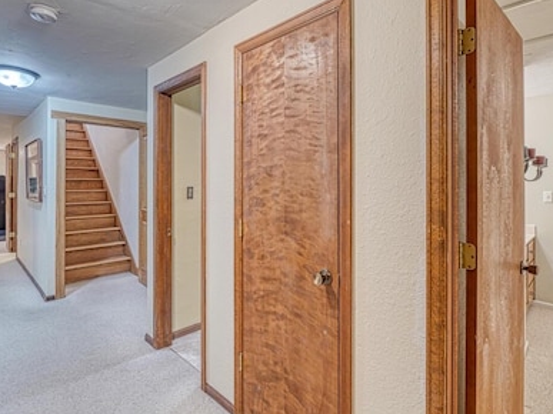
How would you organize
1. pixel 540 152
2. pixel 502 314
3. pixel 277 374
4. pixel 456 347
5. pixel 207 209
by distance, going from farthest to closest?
pixel 540 152
pixel 207 209
pixel 277 374
pixel 502 314
pixel 456 347

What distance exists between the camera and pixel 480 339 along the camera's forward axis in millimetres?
1252

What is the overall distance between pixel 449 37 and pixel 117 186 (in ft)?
16.9

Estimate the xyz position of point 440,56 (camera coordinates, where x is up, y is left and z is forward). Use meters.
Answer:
(0.48, -0.52, 1.11)

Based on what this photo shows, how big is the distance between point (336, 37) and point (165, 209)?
71.8 inches

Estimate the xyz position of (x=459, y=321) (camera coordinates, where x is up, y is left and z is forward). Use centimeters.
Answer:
(-37, -60, 121)

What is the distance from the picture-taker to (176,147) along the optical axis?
277 centimetres

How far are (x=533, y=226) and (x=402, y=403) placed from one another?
337 centimetres

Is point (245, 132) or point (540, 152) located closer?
point (245, 132)

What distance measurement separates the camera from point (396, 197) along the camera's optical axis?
126 centimetres

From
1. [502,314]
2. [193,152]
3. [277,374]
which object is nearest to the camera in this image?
[502,314]

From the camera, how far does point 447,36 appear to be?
3.62 feet

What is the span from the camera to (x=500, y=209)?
4.59 feet

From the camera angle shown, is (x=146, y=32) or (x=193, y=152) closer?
(x=146, y=32)

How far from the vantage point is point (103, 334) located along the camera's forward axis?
2.99 m

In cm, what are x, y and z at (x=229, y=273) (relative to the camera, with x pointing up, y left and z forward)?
(-37, 27, 201)

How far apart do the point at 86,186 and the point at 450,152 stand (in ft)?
18.5

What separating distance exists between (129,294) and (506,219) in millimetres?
3803

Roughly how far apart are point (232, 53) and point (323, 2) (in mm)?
656

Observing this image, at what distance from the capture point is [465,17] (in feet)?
3.91

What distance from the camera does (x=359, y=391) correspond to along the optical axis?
1414mm

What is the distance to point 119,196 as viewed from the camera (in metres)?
5.26

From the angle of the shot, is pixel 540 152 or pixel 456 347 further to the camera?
pixel 540 152
